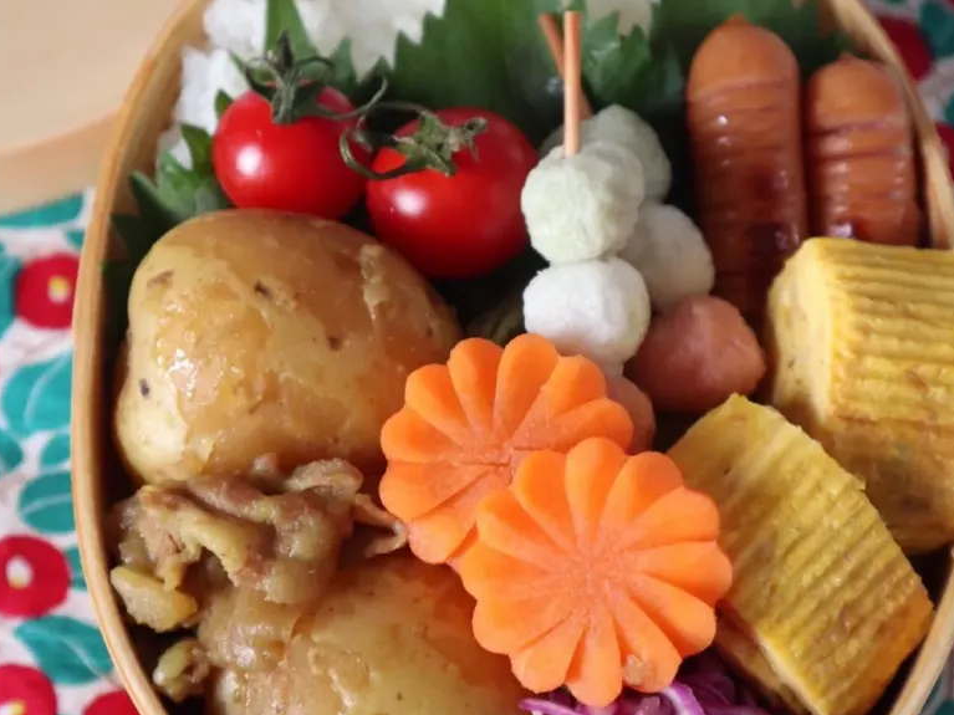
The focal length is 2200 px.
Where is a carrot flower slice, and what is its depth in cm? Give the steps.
Position in the image: (595, 571)
Edge pixels: (470, 591), (722, 552)
Size in the image = √((722 - 470)² + (591 - 552)²) = 255 px
Actual size ≈ 3.5 cm
Depth = focal length · actual size / size in the image = 2200 · 3.5 / 255 = 30.2 cm
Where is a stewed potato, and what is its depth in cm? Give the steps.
Position in the image: (266, 347)
Edge pixels: (117, 396), (435, 294)
Size in the image = √((435 - 117)² + (396 - 294)²) = 334 px
Actual size ≈ 4.8 cm
Depth = focal length · actual size / size in the image = 2200 · 4.8 / 334 = 31.6 cm
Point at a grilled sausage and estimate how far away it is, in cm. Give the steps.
Position in the image: (746, 157)
Edge pixels: (738, 16), (754, 318)
Size in the image = √((754 - 738)² + (318 - 16)²) = 302 px
Actual size ≈ 4.9 cm
Depth = focal length · actual size / size in the image = 2200 · 4.9 / 302 = 35.7 cm
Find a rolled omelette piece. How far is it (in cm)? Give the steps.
Position in the image: (801, 567)
Edge pixels: (728, 402), (868, 710)
Size in the image = √((868 - 728)² + (710 - 402)²) = 338 px
Actual size ≈ 4.8 cm
Depth = focal length · actual size / size in the image = 2200 · 4.8 / 338 = 31.2 cm
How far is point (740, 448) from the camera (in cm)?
31.7
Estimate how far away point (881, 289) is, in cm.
32.5
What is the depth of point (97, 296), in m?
0.343
